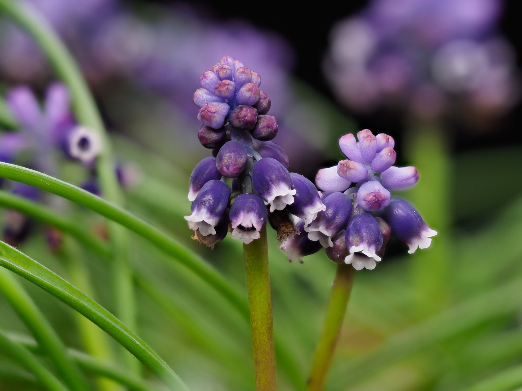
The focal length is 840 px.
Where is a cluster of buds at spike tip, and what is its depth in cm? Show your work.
Location: (243, 163)
Edges: (222, 58), (257, 238)
Span in the image = sqrt((257 - 222)**2 + (238 - 58)**2) = 183 px
Real span ~ 1.7 cm
Depth = focal length * real span / span in the image = 840 * 1.7 / 183 = 7.8 cm
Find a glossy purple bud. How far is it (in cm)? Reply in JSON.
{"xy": [363, 241], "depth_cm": 7.7}
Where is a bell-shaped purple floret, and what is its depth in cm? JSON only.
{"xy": [407, 225], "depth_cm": 7.9}
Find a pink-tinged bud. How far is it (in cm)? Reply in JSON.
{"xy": [399, 177], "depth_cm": 8.1}
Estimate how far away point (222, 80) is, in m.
0.080
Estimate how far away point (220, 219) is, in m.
0.077
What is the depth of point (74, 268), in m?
0.115
